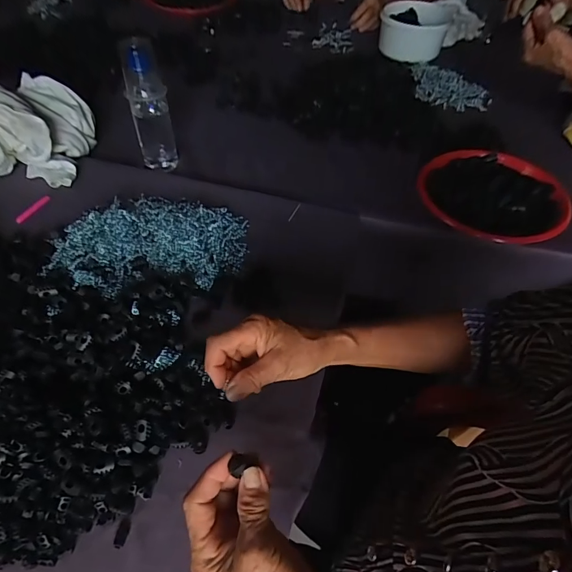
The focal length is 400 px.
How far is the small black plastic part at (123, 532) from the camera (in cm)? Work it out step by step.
Edges: (128, 516), (117, 549)
Physical size ≈ 3.1 cm
Apparent size = √((128 - 117)² + (549 - 516)²) = 35 px
Distance from the camera = focal length · physical size / apparent size = 400 · 3.1 / 35 = 35.4 cm
